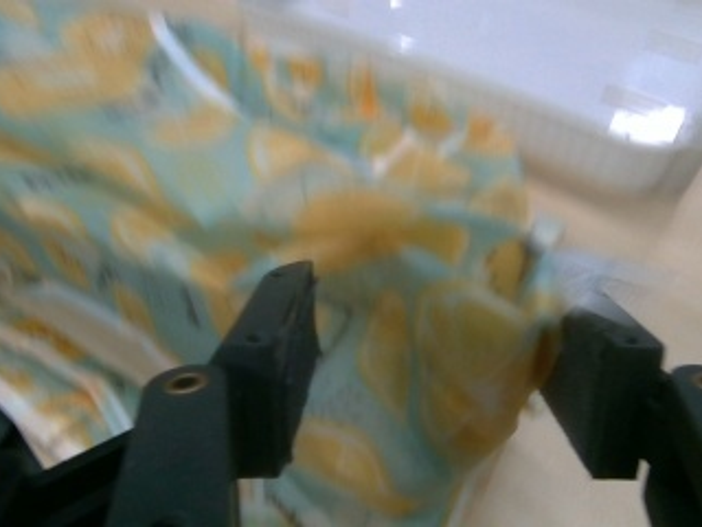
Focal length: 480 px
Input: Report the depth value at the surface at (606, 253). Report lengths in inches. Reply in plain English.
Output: Measured from the camera, the surface at (606, 253) is 8.6 inches away.
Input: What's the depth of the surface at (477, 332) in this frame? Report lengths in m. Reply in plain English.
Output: Along the camera's viewing axis, the surface at (477, 332) is 0.093 meters out.
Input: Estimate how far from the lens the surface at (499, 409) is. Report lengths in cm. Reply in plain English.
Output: The camera sees the surface at (499, 409) at a depth of 9.6 centimeters.
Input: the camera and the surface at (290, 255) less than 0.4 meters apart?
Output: Yes
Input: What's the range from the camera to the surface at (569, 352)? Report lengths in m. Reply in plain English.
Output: The depth of the surface at (569, 352) is 0.084 meters.
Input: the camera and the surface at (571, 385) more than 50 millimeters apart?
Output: Yes
